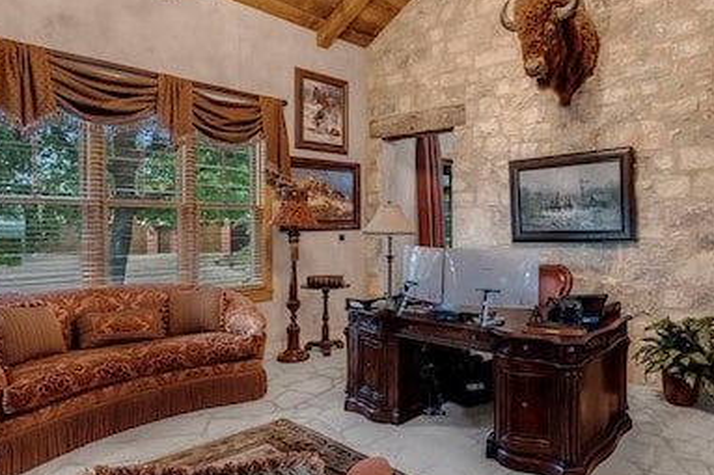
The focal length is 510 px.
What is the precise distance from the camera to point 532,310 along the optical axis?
3256mm

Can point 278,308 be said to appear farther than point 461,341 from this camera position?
Yes

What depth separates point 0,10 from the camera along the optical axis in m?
4.27

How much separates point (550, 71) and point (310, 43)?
2.89 meters

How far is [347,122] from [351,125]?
0.08 m

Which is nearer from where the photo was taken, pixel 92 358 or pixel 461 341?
pixel 461 341

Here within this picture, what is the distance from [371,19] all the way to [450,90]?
141 cm

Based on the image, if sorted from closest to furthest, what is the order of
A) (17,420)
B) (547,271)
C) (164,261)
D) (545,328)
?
(545,328) → (17,420) → (547,271) → (164,261)

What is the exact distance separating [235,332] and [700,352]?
3.55 metres

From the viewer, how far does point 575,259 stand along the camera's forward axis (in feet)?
14.6

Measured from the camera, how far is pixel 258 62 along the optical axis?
18.2 feet

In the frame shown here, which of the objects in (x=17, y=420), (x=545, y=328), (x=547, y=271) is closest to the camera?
(x=545, y=328)

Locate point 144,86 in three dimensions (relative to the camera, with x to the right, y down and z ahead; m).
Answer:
(-1.78, -1.32, 4.79)

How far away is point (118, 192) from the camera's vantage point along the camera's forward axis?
4.89 metres

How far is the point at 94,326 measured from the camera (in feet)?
13.4

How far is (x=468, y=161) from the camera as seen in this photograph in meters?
5.24

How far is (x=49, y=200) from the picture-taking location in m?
4.55

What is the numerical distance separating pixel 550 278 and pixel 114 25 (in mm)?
4291

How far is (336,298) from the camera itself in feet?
20.5

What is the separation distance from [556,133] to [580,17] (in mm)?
1034

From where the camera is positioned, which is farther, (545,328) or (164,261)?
(164,261)

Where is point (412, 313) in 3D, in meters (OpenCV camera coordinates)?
(0.40, 0.51, 3.39)

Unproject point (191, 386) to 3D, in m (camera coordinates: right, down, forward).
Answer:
(-1.15, 1.08, 4.01)
